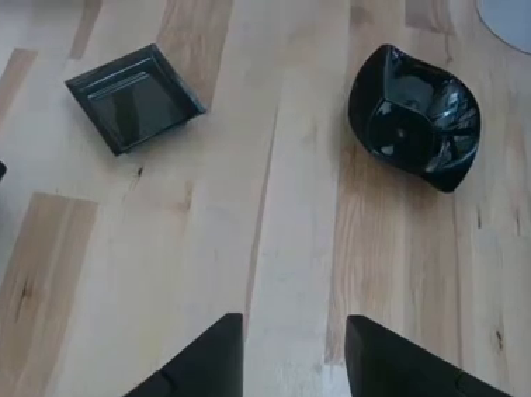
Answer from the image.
For a straight-on approach to the square raised-rim black plate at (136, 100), shift the end effector eighty-three millimetres left and forty-eight millimetres up.
The forward distance from the fingertips along the gripper's axis to the square raised-rim black plate is two hundred three millimetres.
